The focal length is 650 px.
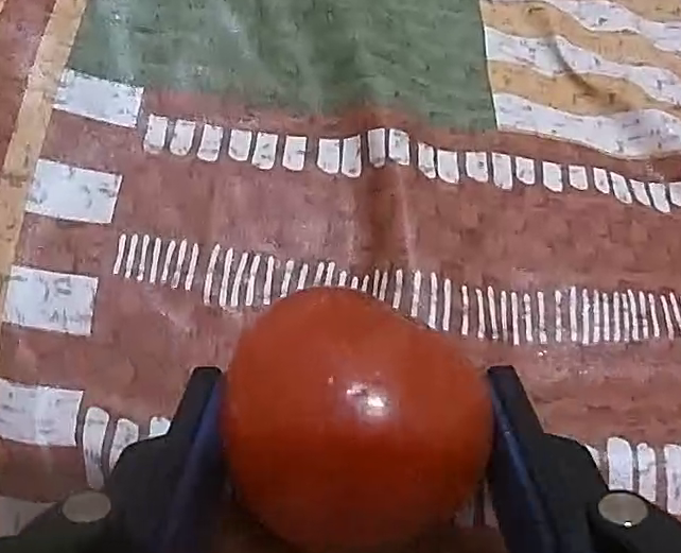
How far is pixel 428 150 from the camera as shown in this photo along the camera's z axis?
145mm

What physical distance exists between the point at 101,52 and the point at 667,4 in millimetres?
173

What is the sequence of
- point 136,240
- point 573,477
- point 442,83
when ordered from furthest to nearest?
point 442,83 > point 136,240 > point 573,477

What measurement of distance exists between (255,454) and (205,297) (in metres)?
0.044

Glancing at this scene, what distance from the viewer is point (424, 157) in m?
0.144

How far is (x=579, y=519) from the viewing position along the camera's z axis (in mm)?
76

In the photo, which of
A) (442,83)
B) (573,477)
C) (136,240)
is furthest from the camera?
(442,83)

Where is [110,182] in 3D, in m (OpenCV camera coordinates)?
(-0.050, -0.020, 0.136)

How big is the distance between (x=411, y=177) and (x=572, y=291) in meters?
0.043

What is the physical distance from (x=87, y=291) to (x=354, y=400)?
66 mm

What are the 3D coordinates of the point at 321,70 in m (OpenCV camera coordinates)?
(-0.005, -0.049, 0.152)

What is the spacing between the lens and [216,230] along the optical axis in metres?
0.136

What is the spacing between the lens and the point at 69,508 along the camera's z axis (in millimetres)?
78

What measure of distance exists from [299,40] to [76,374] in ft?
0.307

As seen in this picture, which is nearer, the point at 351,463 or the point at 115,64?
the point at 351,463

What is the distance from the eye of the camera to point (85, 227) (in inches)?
5.18

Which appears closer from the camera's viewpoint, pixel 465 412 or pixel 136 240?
pixel 465 412

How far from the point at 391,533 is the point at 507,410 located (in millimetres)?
27

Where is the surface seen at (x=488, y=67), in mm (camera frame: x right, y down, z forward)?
(38, -54, 160)

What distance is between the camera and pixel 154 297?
0.424 feet

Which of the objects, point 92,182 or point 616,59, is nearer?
point 92,182

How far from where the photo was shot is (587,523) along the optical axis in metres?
0.076

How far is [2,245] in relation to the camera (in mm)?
124
